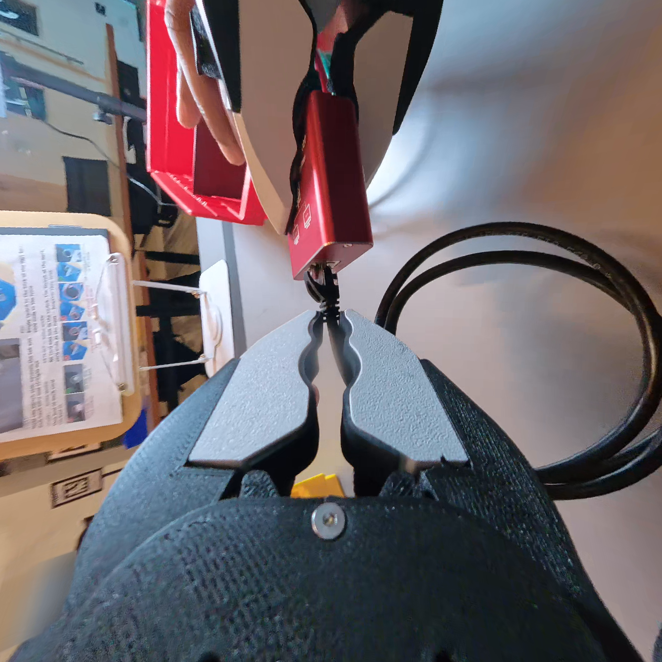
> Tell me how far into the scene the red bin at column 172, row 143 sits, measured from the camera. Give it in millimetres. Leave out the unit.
456
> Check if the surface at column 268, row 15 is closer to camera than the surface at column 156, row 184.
yes
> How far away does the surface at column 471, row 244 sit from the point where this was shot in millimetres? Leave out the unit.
178
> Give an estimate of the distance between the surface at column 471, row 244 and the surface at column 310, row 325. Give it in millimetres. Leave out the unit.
130
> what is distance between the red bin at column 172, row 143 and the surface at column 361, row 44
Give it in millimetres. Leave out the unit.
479
